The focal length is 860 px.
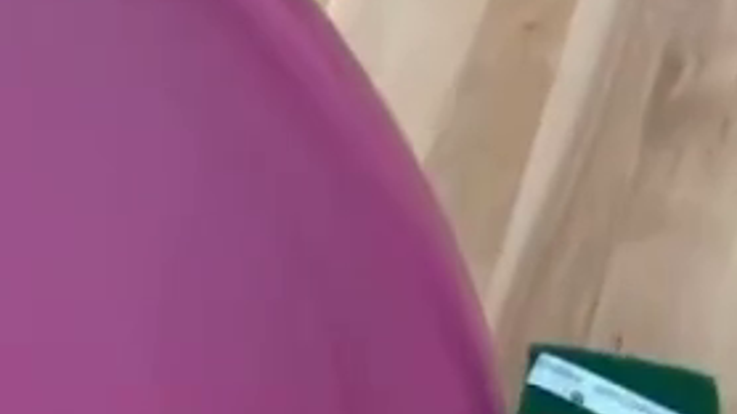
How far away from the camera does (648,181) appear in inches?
13.15

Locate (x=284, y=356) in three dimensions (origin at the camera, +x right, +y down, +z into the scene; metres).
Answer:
(-0.012, 0.021, 0.119)

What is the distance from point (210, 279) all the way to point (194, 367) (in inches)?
0.67

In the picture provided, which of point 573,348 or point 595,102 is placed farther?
point 595,102

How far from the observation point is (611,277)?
0.321 metres

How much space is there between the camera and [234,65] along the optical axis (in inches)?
4.08

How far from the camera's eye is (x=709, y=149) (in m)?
0.330

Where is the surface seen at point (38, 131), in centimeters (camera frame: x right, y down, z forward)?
(-4.7, -1.0, 12.7)

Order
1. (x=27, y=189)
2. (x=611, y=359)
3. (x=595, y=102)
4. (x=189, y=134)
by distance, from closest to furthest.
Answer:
(x=189, y=134) → (x=27, y=189) → (x=611, y=359) → (x=595, y=102)

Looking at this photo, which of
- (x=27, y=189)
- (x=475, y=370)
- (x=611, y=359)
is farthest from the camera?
(x=611, y=359)

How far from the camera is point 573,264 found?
330 millimetres

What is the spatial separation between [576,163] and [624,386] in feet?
0.353

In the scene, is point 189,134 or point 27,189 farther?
point 27,189

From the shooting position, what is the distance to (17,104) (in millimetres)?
127

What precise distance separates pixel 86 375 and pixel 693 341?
0.224 metres

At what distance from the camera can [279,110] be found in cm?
10.2

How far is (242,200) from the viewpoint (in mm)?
112

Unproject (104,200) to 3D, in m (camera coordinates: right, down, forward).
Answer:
(-0.038, -0.001, 0.126)

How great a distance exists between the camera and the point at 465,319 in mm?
91

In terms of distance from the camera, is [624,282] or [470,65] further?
[470,65]

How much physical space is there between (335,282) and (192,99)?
29 millimetres

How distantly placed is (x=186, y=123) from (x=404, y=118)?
0.963 feet

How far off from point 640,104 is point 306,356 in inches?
10.70
